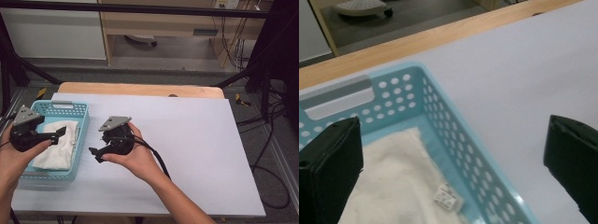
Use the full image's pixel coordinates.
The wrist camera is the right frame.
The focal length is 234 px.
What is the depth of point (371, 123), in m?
0.31
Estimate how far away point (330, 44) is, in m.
1.35
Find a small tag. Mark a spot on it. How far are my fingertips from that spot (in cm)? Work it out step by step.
Where the fingertips would meet: pixel (449, 130), depth ≈ 11.4 cm
Small tag: pixel (449, 196), depth ≈ 22.3 cm
Forward = object depth - fingertip depth = 22.3 - 11.4 = 10.9 cm
Right of the fingertips ≈ 0.9 cm
Down from the fingertips ≈ 7.0 cm
Distance = √(forward² + right² + down²) = √(10.9² + 0.9² + 7.0²) = 13.0 cm
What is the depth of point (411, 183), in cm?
23.5
